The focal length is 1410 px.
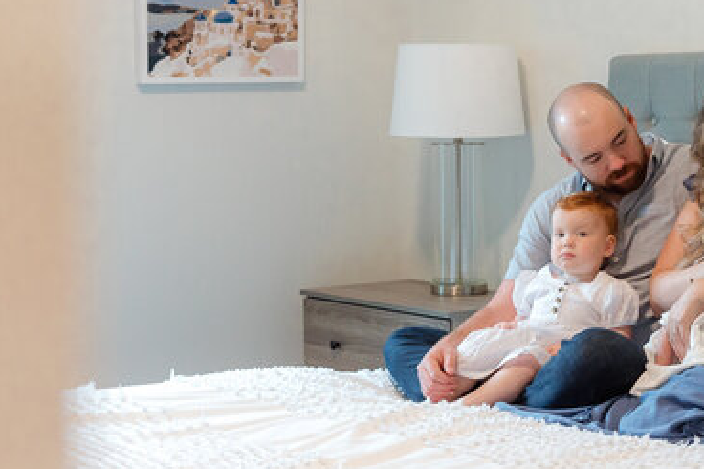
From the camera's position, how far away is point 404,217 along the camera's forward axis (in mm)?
4317

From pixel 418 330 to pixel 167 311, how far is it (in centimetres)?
136

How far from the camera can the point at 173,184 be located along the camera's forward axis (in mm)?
3893

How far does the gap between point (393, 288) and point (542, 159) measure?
1.82 ft

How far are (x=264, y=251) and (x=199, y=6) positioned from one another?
27.9 inches

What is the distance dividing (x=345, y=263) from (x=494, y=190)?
0.52 m

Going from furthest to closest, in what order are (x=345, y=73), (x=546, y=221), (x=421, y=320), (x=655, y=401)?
(x=345, y=73)
(x=421, y=320)
(x=546, y=221)
(x=655, y=401)

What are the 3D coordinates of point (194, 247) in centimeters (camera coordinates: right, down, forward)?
(-44, 4, 394)

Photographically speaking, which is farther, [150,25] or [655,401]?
[150,25]

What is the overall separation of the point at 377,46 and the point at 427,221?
54cm

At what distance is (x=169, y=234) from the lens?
3896 millimetres

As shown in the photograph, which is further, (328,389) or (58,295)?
(328,389)

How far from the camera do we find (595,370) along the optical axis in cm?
222

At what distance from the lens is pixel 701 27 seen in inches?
128

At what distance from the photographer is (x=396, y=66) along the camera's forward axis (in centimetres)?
398

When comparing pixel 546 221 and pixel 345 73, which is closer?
pixel 546 221

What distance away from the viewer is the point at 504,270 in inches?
156

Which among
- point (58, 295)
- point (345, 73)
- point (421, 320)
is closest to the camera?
point (58, 295)

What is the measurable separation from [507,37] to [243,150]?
0.80m

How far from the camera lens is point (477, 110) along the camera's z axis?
3642 millimetres

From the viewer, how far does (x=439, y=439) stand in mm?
2009

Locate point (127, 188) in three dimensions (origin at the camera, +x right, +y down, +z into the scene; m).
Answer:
(-0.60, -0.12, 3.82)

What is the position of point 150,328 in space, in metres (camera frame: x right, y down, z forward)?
(-0.55, 0.26, 3.87)
